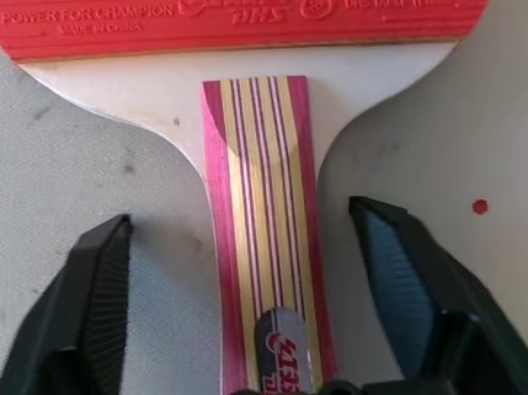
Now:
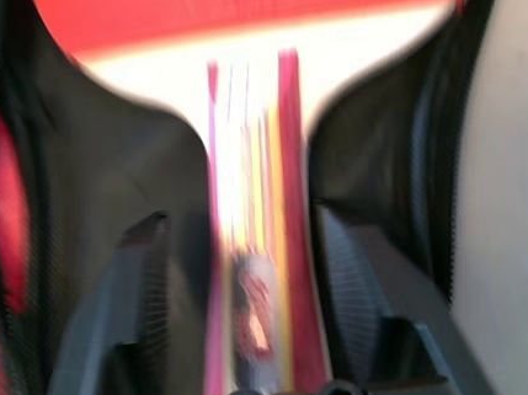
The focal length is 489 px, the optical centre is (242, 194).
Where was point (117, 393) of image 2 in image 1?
on the gripper
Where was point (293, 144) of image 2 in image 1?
moved
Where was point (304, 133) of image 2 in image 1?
moved
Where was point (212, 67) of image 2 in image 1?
moved
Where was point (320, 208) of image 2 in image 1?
on the gripper
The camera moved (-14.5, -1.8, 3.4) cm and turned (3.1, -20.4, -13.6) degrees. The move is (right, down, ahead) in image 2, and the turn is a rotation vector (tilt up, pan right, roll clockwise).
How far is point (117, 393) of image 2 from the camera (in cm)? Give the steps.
Same point in image 1: it moves with the camera, so can't triangulate
Estimated depth ~ 8.1 cm
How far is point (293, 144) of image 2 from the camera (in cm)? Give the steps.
Same point in image 1: it moved, so can't triangulate
Estimated depth ~ 12.2 cm
